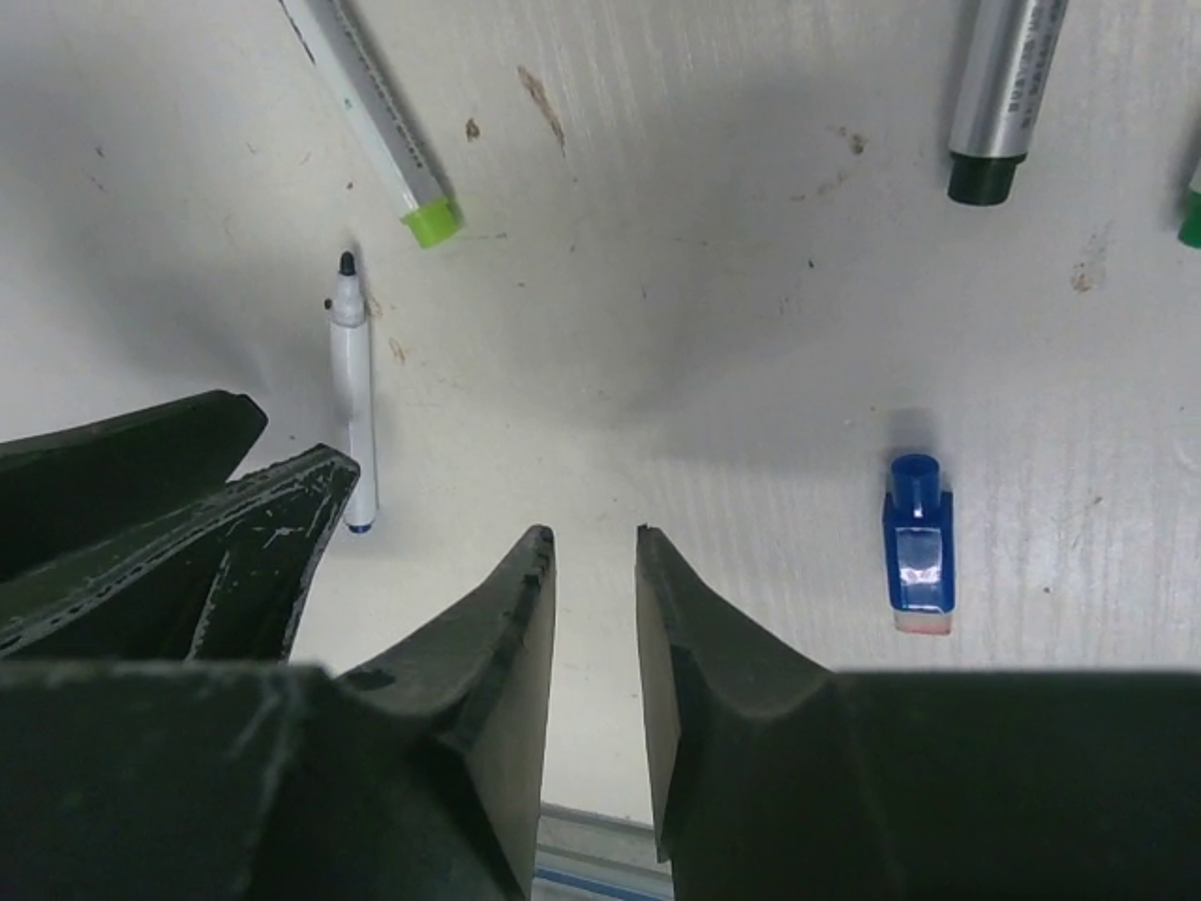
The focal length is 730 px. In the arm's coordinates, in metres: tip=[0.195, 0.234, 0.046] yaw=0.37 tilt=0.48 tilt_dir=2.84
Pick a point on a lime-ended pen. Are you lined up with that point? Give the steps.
Lime-ended pen: pixel (389, 136)
Going straight down, the gripper lands at: (644, 465)
Gap right in the picture ≈ -0.052 m
Gap up in the picture ≈ 0.071 m
Picture right, in the arm's axes = (cos(yaw), sin(yaw)) = (cos(0.37), sin(0.37)) = (0.932, 0.362)
Picture up, in the arm's axes = (-sin(yaw), cos(yaw)) = (-0.362, 0.932)
Move = gap right · picture right + gap up · picture up = -0.052 · (0.932, 0.362) + 0.071 · (-0.362, 0.932) = (-0.074, 0.047) m
New position = tip + move = (0.195, 0.234) + (-0.074, 0.047) = (0.121, 0.281) m
Length of the move = √((-0.074)² + 0.047²) = 0.088 m
Lined up (within 0.02 m)? 0.088 ≥ 0.02, so no
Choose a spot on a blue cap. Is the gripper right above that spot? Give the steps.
Blue cap: pixel (920, 543)
Going straight down, the gripper lands at: (644, 465)
Gap right in the picture ≈ 0.060 m
Gap up in the picture ≈ 0.003 m
Picture right, in the arm's axes = (cos(yaw), sin(yaw)) = (cos(0.37), sin(0.37)) = (0.932, 0.362)
Picture up, in the arm's axes = (-sin(yaw), cos(yaw)) = (-0.362, 0.932)
Move = gap right · picture right + gap up · picture up = 0.060 · (0.932, 0.362) + 0.003 · (-0.362, 0.932) = (0.055, 0.025) m
New position = tip + move = (0.195, 0.234) + (0.055, 0.025) = (0.250, 0.259) m
Length of the move = √(0.055² + 0.025²) = 0.060 m
Lined up (within 0.02 m)? 0.060 ≥ 0.02, so no
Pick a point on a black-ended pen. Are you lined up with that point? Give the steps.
Black-ended pen: pixel (1016, 32)
Going straight down, the gripper lands at: (644, 465)
Gap right in the picture ≈ 0.053 m
Gap up in the picture ≈ 0.091 m
Picture right, in the arm's axes = (cos(yaw), sin(yaw)) = (cos(0.37), sin(0.37)) = (0.932, 0.362)
Picture up, in the arm's axes = (-sin(yaw), cos(yaw)) = (-0.362, 0.932)
Move = gap right · picture right + gap up · picture up = 0.053 · (0.932, 0.362) + 0.091 · (-0.362, 0.932) = (0.016, 0.104) m
New position = tip + move = (0.195, 0.234) + (0.016, 0.104) = (0.211, 0.338) m
Length of the move = √(0.016² + 0.104²) = 0.105 m
Lined up (within 0.02 m)? 0.105 ≥ 0.02, so no
